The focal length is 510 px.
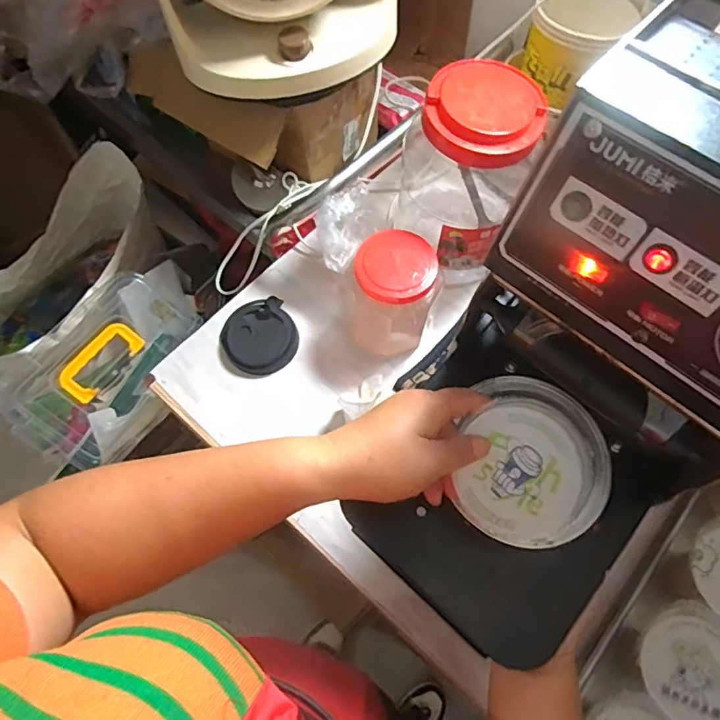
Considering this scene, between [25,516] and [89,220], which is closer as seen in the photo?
[25,516]

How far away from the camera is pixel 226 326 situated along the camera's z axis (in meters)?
0.642

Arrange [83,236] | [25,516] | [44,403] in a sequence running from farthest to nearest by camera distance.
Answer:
1. [83,236]
2. [44,403]
3. [25,516]

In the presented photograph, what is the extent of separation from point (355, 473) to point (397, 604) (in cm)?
27.7

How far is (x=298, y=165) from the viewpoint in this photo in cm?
68.4

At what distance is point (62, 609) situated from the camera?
0.963 ft

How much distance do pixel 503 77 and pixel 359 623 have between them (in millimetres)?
862

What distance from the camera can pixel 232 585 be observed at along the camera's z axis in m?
1.204

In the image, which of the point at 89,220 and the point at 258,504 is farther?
the point at 89,220

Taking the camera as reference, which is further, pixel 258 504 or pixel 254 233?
pixel 254 233

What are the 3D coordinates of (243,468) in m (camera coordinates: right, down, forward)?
(-0.072, 0.068, 0.319)

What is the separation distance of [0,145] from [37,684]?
3.157 feet

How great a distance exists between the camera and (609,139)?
25.3 cm

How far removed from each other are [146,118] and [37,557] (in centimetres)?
86.3

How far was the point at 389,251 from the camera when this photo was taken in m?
0.557

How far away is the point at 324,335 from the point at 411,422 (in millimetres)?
336

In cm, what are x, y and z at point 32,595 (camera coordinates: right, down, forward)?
(-18.4, 13.3, 28.8)

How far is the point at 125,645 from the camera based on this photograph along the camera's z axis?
0.793 ft

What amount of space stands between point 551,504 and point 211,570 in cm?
104.7

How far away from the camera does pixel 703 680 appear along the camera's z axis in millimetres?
415

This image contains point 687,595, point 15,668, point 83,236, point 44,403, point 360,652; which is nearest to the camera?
point 15,668

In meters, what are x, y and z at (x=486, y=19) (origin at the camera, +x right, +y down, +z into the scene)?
(0.193, -0.519, 0.781)

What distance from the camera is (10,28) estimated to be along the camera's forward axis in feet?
2.509
